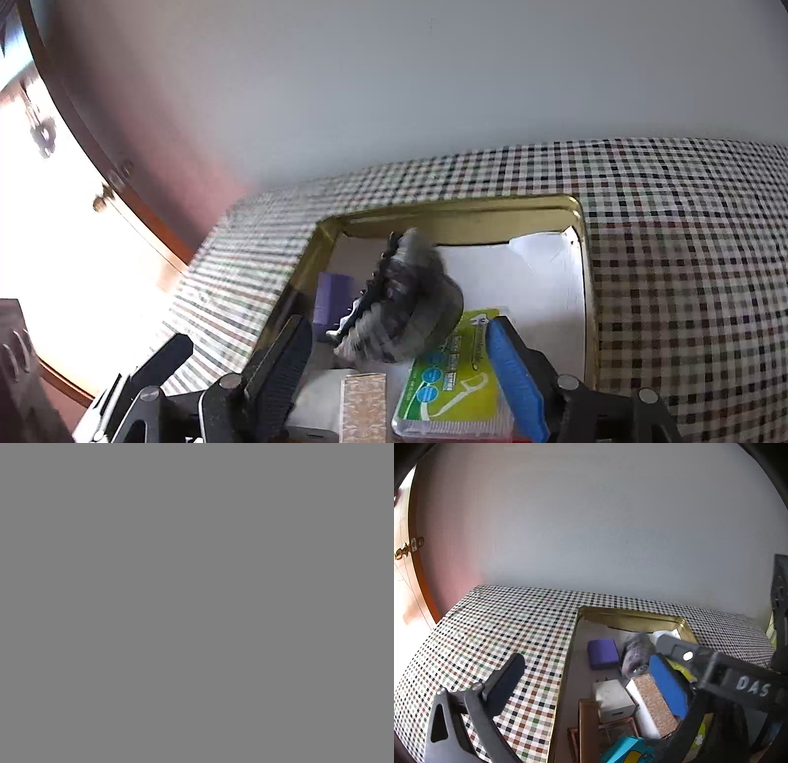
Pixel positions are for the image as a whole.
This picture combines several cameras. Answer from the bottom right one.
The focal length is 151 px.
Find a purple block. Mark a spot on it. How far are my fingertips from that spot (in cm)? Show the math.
Where the fingertips would meet: at (586, 650), depth ≈ 13.1 cm
Purple block: at (603, 653), depth ≈ 18.9 cm
Forward = object depth - fingertip depth = 18.9 - 13.1 = 5.8 cm
Right of the fingertips ≈ 2.2 cm
Down from the fingertips ≈ 2.0 cm
Total distance = √(forward² + right² + down²) = √(5.8² + 2.2² + 2.0²) = 6.5 cm
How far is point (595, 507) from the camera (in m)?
0.276
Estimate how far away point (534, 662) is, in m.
0.200
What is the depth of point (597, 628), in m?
0.246
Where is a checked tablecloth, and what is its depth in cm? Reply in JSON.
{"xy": [505, 627], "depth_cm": 25.0}
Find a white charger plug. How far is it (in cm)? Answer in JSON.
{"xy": [614, 699], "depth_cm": 13.1}
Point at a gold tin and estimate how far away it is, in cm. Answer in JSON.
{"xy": [631, 619], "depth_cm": 24.9}
